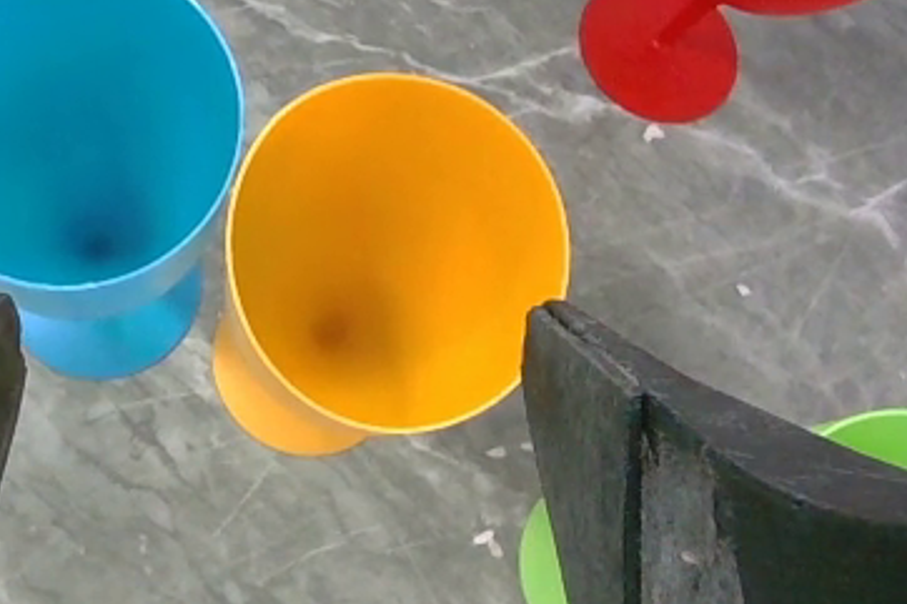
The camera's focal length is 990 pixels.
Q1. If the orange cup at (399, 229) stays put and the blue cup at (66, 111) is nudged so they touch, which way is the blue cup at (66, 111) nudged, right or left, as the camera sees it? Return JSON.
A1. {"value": "right"}

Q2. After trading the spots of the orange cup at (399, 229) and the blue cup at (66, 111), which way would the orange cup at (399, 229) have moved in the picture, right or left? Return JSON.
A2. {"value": "left"}

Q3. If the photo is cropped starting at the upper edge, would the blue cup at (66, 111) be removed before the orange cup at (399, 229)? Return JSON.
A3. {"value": "yes"}

